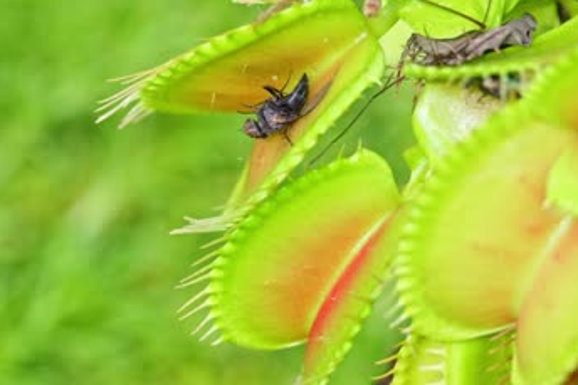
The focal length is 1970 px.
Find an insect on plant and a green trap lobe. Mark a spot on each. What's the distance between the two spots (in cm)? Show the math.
Insect on plant: pixel (469, 42), depth: about 18.2 cm
Green trap lobe: pixel (257, 59), depth: about 18.7 cm
Offset across the image: about 2.0 cm
Depth offset = 18.7 - 18.2 = 0.5 cm
Straight-line distance = sqrt(offset across the image^2 + depth offset^2) = sqrt(2.0^2 + 0.5^2) = 2.1 cm
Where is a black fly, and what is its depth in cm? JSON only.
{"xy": [279, 111], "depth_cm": 18.8}
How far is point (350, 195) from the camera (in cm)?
18.5
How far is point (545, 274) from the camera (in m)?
0.169
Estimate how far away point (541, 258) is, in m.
0.170
